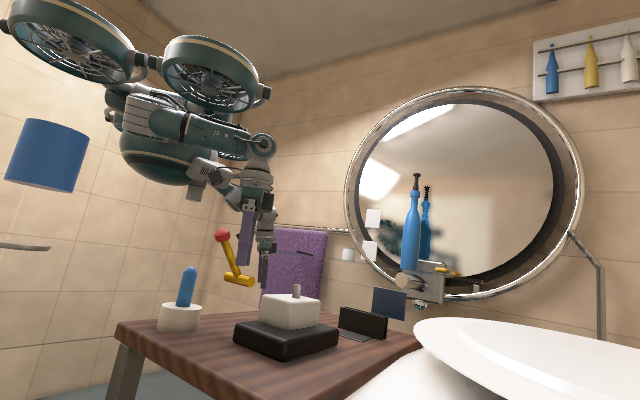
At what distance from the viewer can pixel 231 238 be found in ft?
8.344

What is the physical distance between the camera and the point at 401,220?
67.97 inches

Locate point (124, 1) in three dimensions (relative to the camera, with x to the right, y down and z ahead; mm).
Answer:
(-1335, -1356, 2015)

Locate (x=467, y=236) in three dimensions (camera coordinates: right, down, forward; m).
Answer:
(0.761, 0.188, 1.521)

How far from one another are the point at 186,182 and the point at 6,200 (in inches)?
54.14

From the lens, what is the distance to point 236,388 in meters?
0.359

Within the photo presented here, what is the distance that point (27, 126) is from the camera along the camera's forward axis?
45.9 centimetres

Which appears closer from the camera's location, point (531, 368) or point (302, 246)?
point (531, 368)

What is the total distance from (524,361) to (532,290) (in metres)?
1.498

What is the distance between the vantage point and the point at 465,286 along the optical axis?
1.523 metres

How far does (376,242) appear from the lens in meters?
1.774

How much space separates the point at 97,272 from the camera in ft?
6.277

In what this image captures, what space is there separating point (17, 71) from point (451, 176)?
2426mm

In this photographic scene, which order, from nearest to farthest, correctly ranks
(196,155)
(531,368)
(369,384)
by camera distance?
1. (531,368)
2. (369,384)
3. (196,155)

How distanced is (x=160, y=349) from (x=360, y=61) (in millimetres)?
2299

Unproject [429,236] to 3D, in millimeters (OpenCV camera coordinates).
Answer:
(602, 201, 1621)

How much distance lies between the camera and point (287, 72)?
104.37 inches

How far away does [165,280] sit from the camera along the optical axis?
2290 millimetres

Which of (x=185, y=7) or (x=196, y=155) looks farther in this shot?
(x=185, y=7)

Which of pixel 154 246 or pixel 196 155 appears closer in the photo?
pixel 196 155

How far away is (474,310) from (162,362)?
147.8cm

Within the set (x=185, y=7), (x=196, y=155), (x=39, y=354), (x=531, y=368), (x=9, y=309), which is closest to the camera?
(x=531, y=368)

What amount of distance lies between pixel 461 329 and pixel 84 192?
225.3 centimetres
